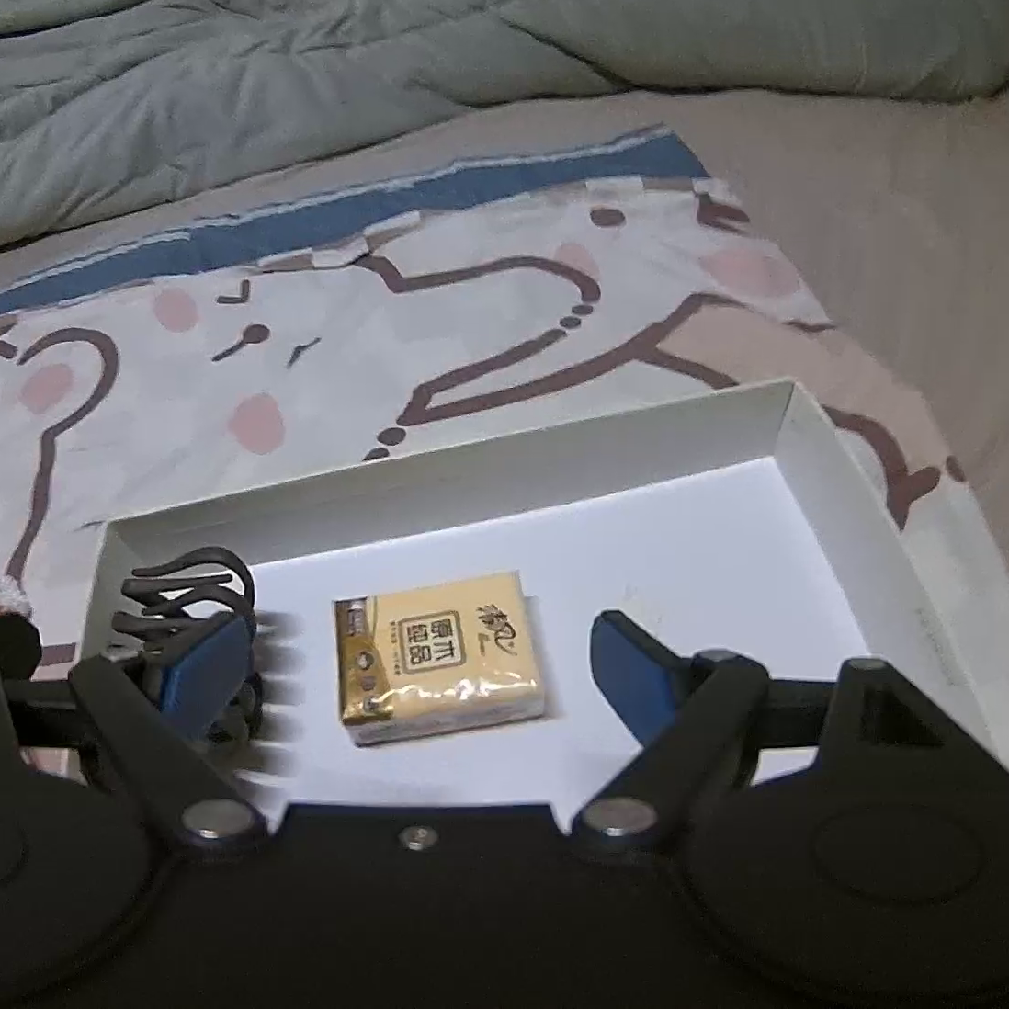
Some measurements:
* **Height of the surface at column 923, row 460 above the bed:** 1 inch.
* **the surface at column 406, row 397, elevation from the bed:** 0 inches.
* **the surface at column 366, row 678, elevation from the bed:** 1 inch.
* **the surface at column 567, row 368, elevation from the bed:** 0 inches.
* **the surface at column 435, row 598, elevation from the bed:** 1 inch.
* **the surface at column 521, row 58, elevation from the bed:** 2 inches.
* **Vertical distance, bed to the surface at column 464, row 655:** 1 inch.
